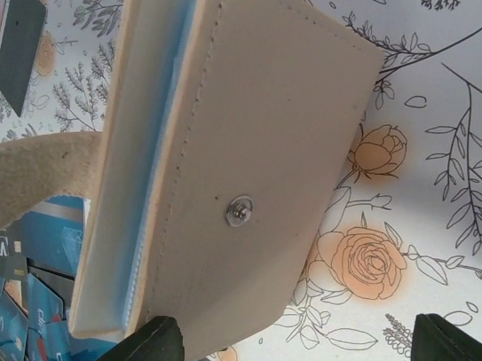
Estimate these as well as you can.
The tool-frame vertical offset from the gripper line to the dark card located at [27, 10] comes out to 7.9 centimeters up.
The Euclidean distance from the gripper fingertips to the beige card holder located at [280, 68] is 6.5 centimeters.
To line the gripper up with the dark card located at [27, 10], it needs to move 19.5 centimeters to the left.
Moving straight along its axis, the tool tip reaches the level of the dark card located at [27, 10] after 21.9 centimeters.
